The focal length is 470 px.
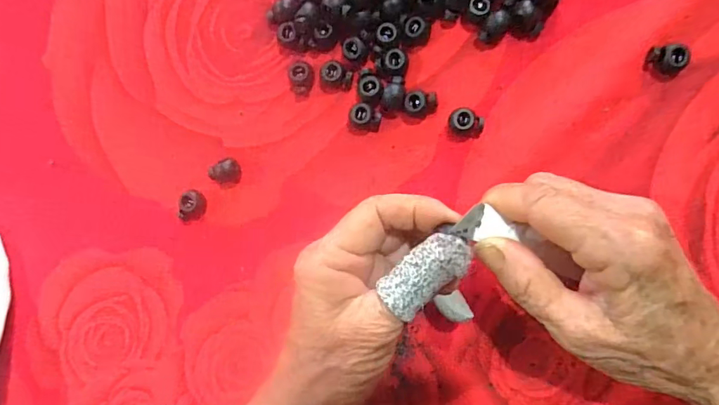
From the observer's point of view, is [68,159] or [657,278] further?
[68,159]

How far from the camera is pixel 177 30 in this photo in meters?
0.298

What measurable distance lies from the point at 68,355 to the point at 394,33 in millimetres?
284

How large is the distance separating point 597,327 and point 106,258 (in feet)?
0.912

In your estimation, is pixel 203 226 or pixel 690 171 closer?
pixel 690 171

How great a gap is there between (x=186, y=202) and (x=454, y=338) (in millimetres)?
176

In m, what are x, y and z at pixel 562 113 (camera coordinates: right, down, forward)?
(0.113, -0.049, 0.261)

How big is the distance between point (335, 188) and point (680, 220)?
189 mm

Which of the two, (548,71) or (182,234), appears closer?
(548,71)

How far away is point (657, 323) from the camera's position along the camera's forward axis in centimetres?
18.0

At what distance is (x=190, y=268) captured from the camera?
29.2 cm

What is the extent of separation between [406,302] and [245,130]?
0.502ft

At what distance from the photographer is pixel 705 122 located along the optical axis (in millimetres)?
251

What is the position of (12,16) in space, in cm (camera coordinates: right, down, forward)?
(-23.0, -12.3, 31.2)

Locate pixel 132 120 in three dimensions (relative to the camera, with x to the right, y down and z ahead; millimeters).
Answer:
(-145, -52, 300)

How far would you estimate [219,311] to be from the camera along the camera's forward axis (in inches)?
11.38

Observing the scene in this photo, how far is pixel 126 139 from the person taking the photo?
299 mm

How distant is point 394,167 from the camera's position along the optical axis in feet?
0.914

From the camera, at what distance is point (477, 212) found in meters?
0.217

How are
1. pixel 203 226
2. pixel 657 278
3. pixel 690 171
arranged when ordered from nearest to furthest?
pixel 657 278
pixel 690 171
pixel 203 226

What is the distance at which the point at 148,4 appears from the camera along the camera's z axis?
30.2cm

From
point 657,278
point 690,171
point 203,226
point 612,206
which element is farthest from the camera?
point 203,226

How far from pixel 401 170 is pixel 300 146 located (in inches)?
2.51
